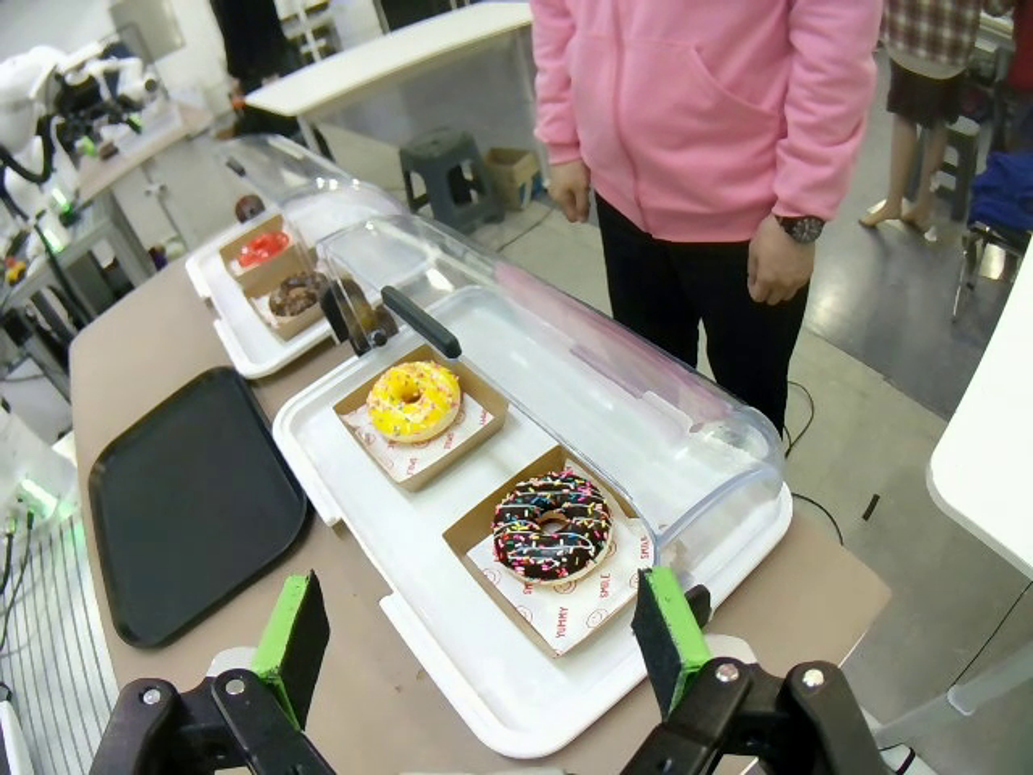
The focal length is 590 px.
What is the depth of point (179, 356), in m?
0.778
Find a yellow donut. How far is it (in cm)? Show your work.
Pixel: (414, 399)
Edges: (367, 402), (460, 402)
Apparent size = 460 − 367 = 93 px
Physical size ≈ 9.5 cm
Depth = focal length × physical size ÷ apparent size = 590 × 9.5 ÷ 93 = 60.3 cm
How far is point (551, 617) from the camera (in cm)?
42.3
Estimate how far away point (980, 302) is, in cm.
169.3
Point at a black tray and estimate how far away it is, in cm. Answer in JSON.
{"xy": [199, 504], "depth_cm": 57.6}
